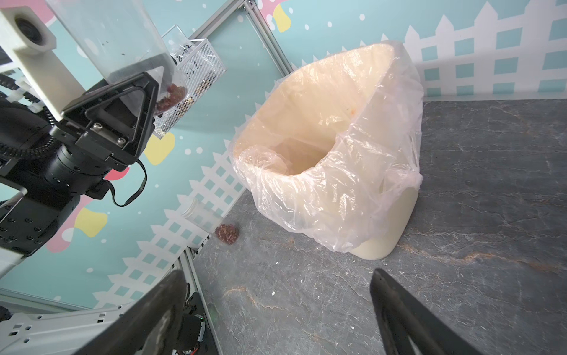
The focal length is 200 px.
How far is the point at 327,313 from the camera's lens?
1.143 feet

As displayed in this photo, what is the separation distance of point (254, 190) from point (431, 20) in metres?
0.482

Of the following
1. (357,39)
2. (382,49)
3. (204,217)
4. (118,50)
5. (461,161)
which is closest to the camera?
(118,50)

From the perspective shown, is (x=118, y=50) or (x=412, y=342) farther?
(x=118, y=50)

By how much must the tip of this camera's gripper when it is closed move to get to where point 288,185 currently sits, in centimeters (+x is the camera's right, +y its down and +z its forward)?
(0.9, -3.8, 10.1)

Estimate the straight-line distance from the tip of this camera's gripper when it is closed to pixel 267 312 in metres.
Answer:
0.387

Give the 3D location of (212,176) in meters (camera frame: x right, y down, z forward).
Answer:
(-0.247, 0.016, 0.734)

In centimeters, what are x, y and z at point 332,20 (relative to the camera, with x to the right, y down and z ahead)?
(14.4, -38.1, 53.5)

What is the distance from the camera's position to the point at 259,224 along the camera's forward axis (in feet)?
1.909

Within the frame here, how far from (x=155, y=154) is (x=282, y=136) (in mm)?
474

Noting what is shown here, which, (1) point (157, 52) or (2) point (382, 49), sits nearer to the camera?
(1) point (157, 52)

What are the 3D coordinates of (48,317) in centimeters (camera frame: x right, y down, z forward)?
(-39.1, 23.0, 33.6)

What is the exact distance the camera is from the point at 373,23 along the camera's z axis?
47.4 cm

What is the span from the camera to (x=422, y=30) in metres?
0.423

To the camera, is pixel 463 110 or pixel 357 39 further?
pixel 357 39

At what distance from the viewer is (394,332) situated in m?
0.077

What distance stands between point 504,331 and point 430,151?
11.03 inches

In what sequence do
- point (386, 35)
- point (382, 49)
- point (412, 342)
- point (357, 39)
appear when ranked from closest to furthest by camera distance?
point (412, 342) → point (382, 49) → point (386, 35) → point (357, 39)

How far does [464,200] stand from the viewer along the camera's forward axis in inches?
12.82

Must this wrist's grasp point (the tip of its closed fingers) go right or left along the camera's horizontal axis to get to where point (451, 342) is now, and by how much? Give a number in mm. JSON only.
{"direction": "right", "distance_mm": 46}

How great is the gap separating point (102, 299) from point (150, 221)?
26.1cm

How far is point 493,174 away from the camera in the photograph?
1.062 feet

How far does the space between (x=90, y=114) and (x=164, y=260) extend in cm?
66.7

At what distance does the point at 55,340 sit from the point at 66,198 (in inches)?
9.72

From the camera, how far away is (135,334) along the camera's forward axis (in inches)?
2.38

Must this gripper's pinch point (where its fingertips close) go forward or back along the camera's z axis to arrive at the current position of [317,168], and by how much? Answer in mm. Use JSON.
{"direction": "forward", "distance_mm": 84}

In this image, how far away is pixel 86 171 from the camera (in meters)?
0.236
